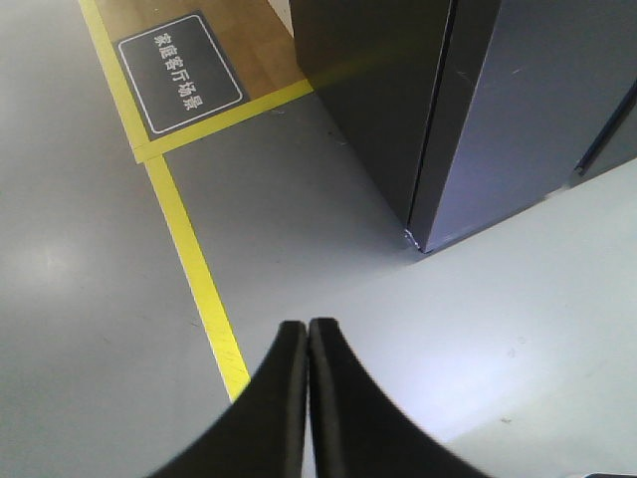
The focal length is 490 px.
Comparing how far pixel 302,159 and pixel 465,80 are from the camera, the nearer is pixel 465,80.
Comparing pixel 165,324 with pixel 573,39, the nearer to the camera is pixel 573,39.
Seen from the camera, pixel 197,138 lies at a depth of 137.2 centimeters.
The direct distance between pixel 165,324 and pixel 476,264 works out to 72.4 centimeters.
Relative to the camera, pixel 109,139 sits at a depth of 140.5 centimeters.
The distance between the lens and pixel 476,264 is 111.2 centimeters.
